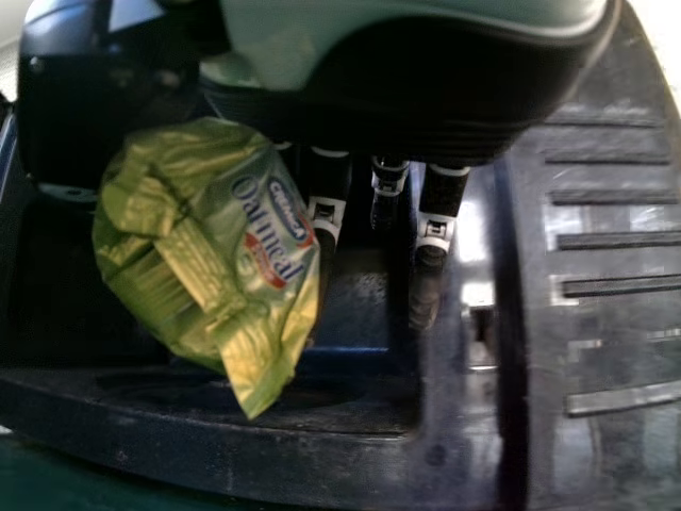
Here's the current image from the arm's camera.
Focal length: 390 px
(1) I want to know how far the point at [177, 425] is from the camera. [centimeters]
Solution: about 16.2 centimeters
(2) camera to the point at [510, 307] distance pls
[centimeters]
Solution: about 13.9 centimeters
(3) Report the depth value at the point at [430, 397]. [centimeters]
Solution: about 14.7 centimeters
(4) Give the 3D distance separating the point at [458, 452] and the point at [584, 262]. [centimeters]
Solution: about 8.9 centimeters
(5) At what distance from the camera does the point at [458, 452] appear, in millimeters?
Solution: about 138 millimeters
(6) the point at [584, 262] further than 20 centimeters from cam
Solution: no
